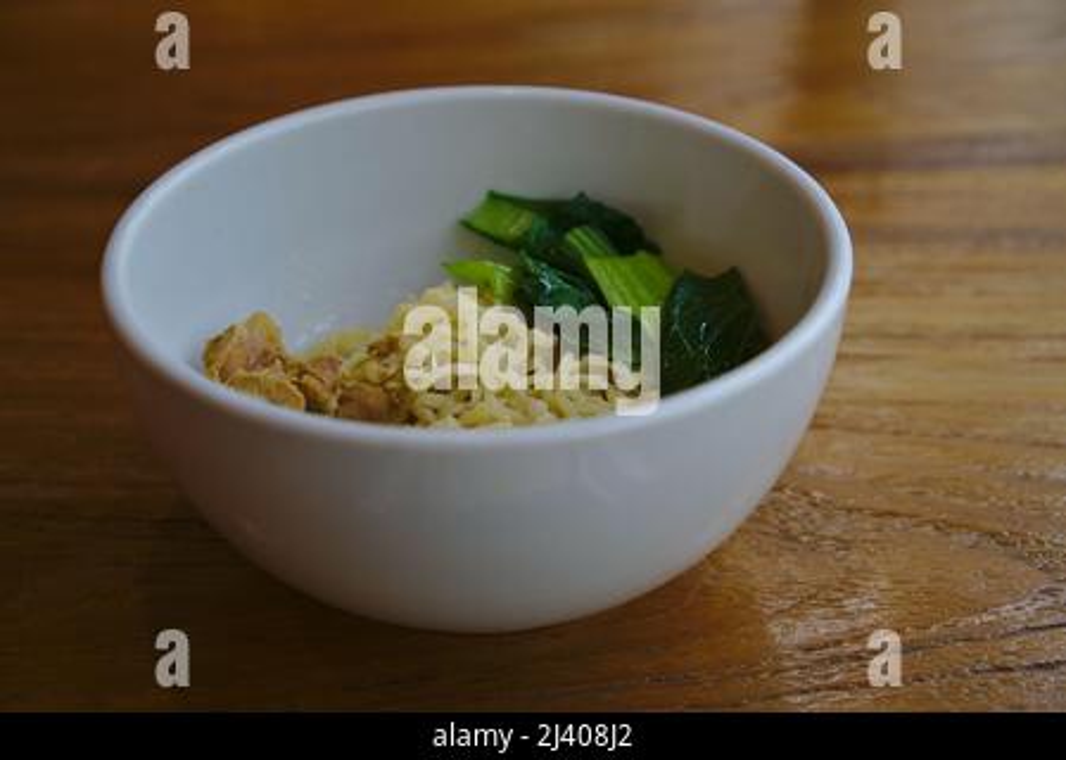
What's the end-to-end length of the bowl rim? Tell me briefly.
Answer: 153 mm.
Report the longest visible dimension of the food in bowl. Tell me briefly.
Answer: It measures roughly 134 mm.
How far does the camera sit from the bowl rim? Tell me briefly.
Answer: Roughly 348 mm.
